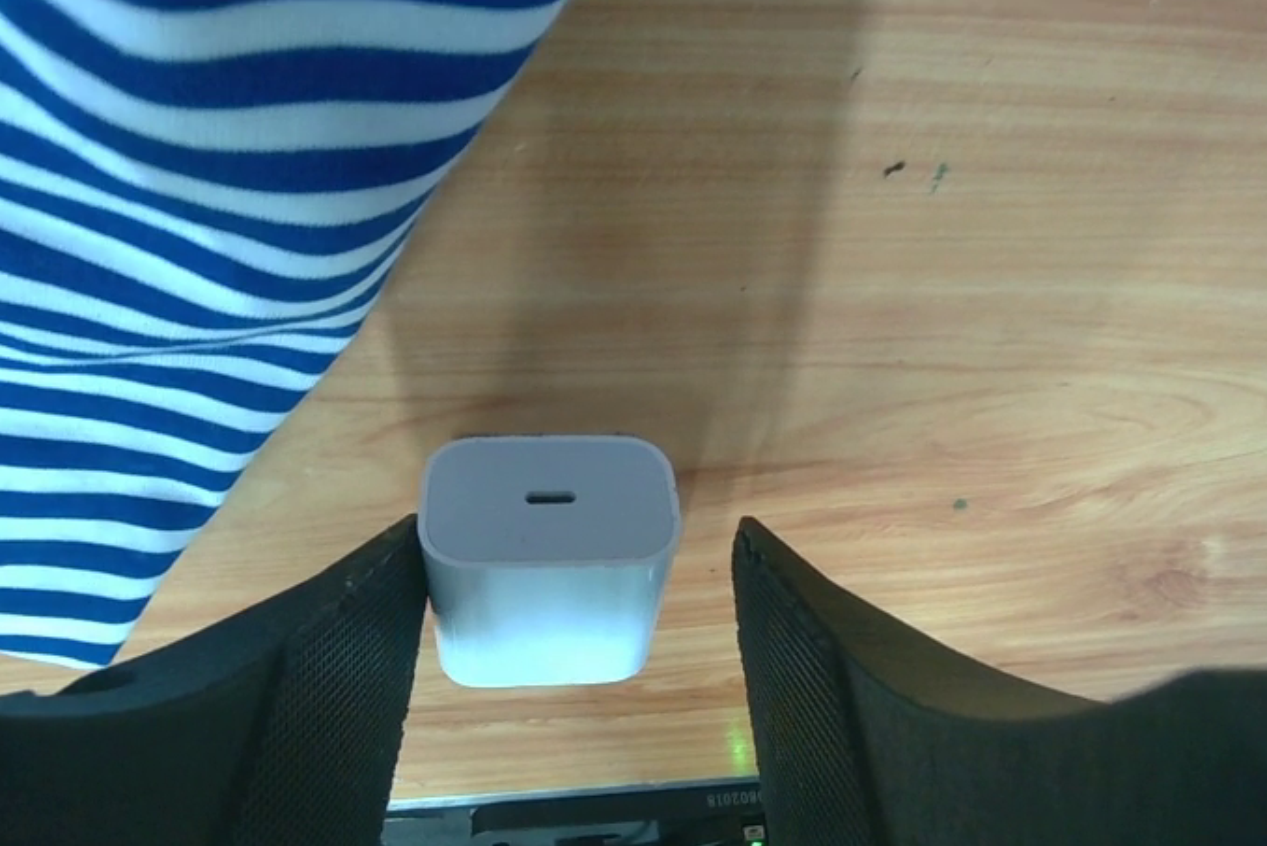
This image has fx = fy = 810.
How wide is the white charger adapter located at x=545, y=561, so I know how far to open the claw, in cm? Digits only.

3.7

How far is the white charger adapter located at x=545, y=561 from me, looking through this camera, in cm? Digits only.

11.7

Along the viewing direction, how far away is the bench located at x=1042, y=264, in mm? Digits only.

124

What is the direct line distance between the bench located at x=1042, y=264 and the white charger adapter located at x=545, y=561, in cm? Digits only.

8.9

